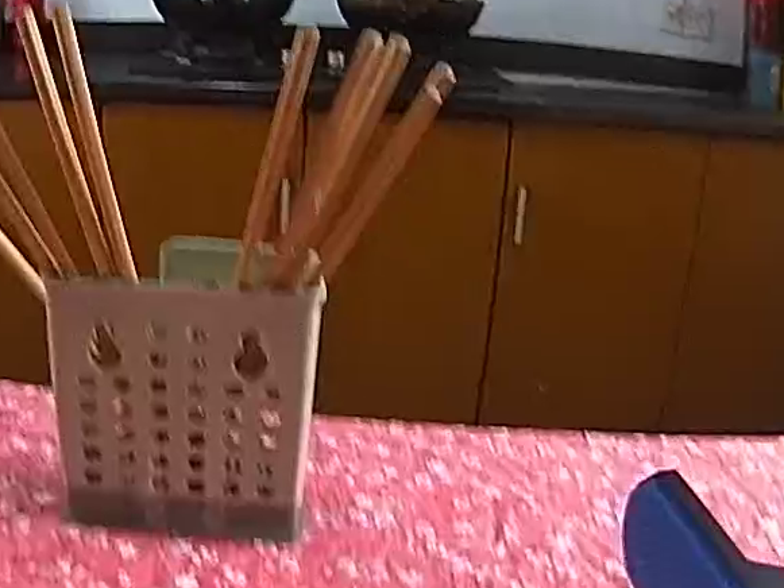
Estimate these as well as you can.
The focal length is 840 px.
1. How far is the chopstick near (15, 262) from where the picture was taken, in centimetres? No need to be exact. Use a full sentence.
Along the camera's viewing axis, the chopstick near (15, 262) is 39 centimetres out.
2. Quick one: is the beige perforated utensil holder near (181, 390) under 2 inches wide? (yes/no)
no
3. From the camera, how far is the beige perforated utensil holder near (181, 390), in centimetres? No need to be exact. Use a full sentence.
The beige perforated utensil holder near (181, 390) appears at a camera distance of 39 centimetres.
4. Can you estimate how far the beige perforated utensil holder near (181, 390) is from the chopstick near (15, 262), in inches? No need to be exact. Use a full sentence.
distance from the chopstick near (15, 262) to the beige perforated utensil holder near (181, 390) is roughly 4 inches
